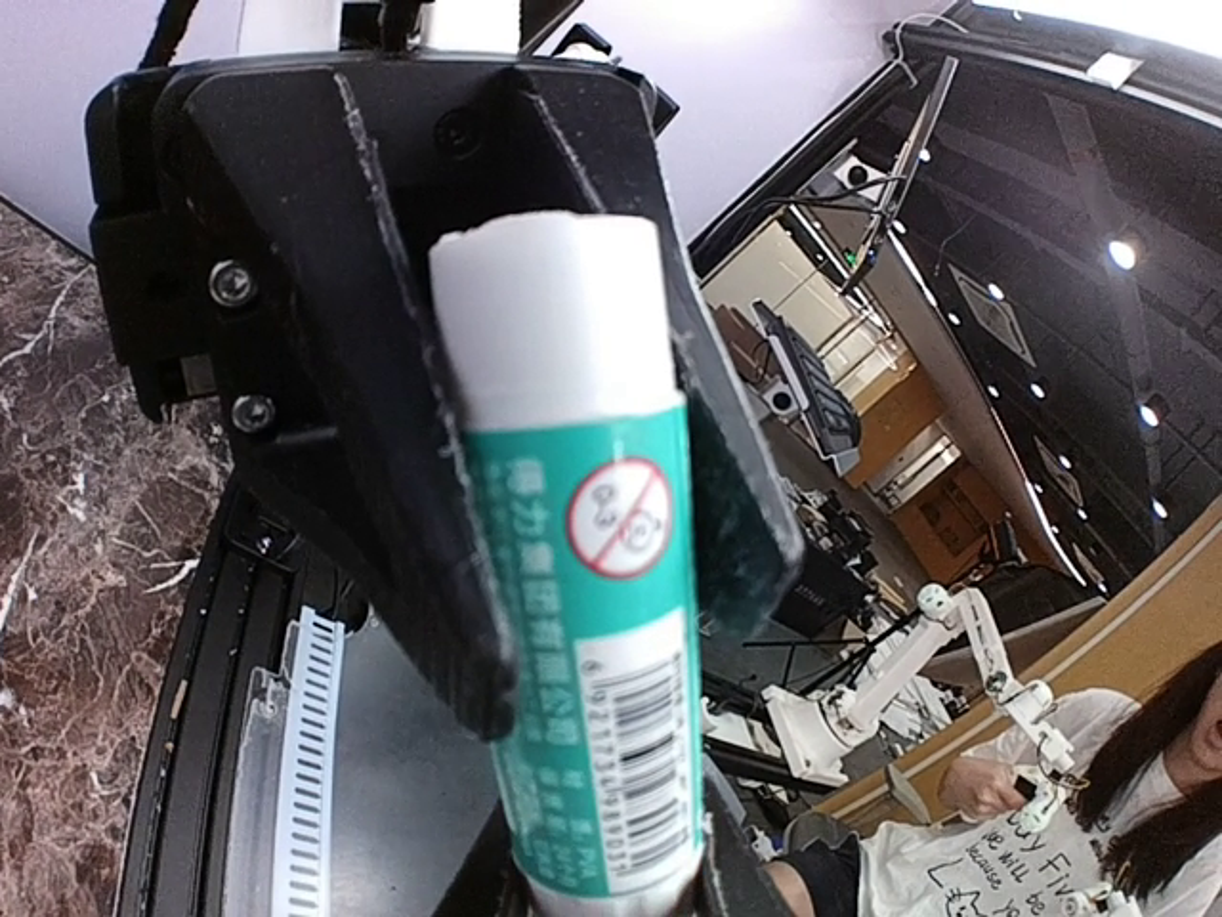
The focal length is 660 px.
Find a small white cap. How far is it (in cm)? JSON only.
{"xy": [548, 300], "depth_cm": 5.0}
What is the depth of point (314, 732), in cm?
39.6
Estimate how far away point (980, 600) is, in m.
0.786
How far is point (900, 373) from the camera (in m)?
4.865
